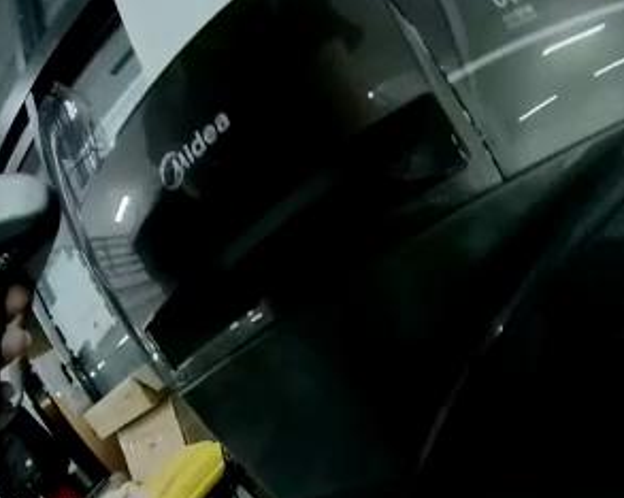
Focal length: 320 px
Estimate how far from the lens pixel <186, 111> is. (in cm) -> ~15.2 centimetres
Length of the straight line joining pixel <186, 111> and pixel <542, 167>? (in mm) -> ~149 millimetres
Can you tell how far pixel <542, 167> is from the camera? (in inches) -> ~3.7 inches
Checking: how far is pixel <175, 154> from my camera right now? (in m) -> ~0.158 metres
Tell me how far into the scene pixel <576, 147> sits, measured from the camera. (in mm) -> ~89 millimetres
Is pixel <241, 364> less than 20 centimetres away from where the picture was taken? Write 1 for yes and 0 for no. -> 1
